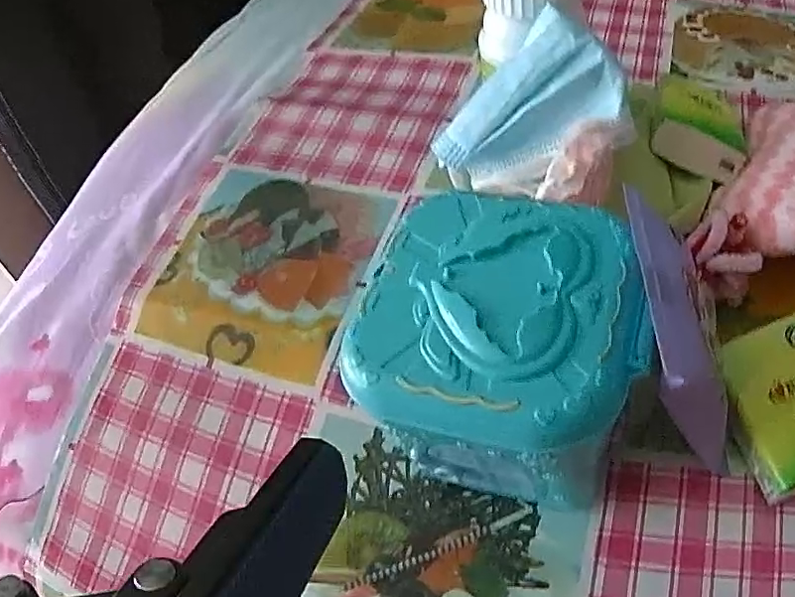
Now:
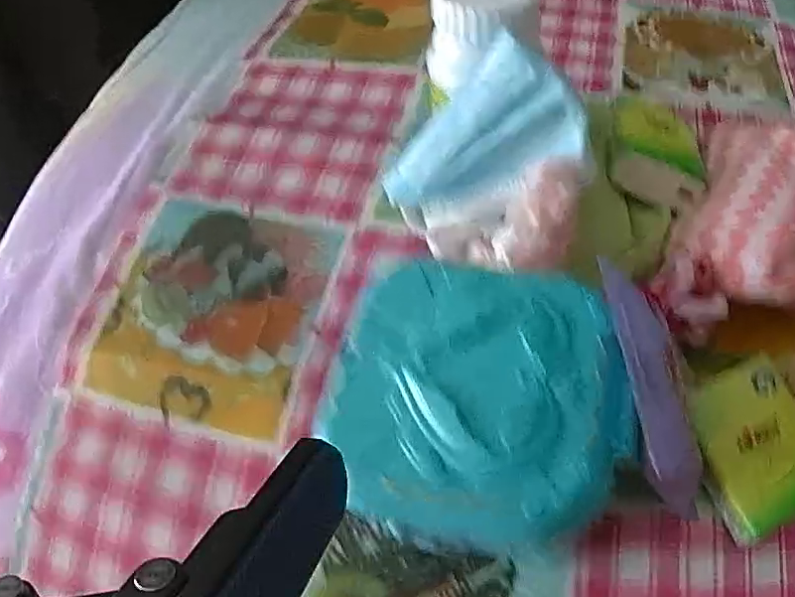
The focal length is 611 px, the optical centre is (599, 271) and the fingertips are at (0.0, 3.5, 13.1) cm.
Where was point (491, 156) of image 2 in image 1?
[534, 118]
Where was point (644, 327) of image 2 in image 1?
[668, 258]
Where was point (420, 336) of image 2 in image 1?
[450, 254]
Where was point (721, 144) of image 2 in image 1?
[762, 121]
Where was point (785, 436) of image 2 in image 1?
out of view
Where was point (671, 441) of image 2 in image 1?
[695, 375]
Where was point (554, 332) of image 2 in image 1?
[578, 255]
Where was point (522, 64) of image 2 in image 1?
[564, 32]
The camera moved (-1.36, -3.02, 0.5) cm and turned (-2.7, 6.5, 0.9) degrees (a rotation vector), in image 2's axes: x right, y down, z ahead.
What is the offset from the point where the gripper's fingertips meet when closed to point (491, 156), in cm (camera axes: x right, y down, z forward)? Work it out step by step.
In image 1: (534, 118)
Lens distortion: small
Corrected for the turn = (534, 118) rotated by (2.7, -6.5, -0.9) degrees = (459, 85)
Shift in y = 85 - 156 = -71 px
Pixels from centre = 85 - 271 = -186 px
Depth = (focal length * move down - pixels from centre * move ahead) / shift = (611 * (-3.02) - (-186) * 0.5) / (-71) = (-1845.22 - (-93)) / (-71) = -1752.22 / (-71) = 24.7 cm
Right of the camera: about -4.5 cm
Down from the camera: about -4.8 cm
From the fingertips = (right, down, depth) - fingertips = (-4.5, -4.8, 24.7) - (0.0, 3.5, 13.1) = (-4.5, -8.3, 11.6) cm
Between the fingers? no
